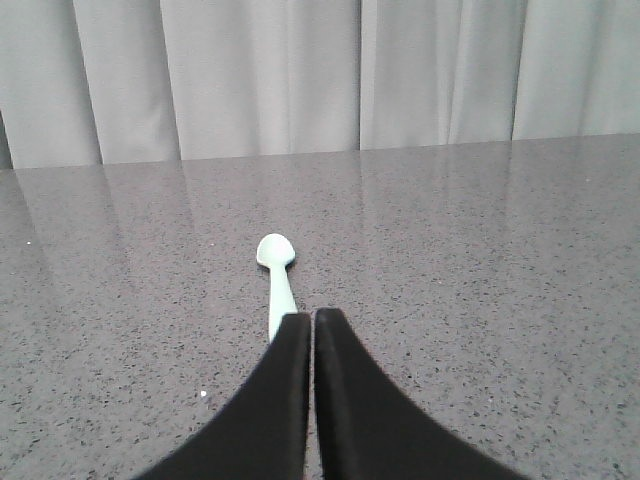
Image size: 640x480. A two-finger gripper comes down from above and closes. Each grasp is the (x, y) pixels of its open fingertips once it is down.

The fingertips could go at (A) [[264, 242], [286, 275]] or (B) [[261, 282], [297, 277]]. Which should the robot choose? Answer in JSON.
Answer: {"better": "B", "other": "finger_hits_object"}

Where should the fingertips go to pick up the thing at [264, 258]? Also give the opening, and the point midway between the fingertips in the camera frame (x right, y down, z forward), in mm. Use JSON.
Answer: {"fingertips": [[256, 281], [302, 274]], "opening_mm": 36, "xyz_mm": [-22, 45, 388]}

